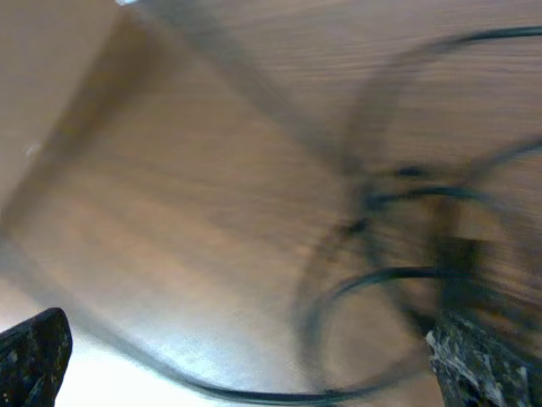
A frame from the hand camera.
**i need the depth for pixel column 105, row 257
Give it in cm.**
Roughly 45.9 centimetres.

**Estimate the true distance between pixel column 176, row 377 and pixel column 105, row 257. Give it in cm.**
Roughly 21.1 centimetres.

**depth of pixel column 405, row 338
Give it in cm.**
Roughly 22.9 centimetres.

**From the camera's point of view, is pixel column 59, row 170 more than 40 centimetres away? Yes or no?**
Yes.

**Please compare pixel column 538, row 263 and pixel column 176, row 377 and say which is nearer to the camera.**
Pixel column 538, row 263.

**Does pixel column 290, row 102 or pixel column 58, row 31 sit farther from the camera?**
Pixel column 58, row 31.

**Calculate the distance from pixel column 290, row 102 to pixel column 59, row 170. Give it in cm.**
Roughly 52.0 centimetres.

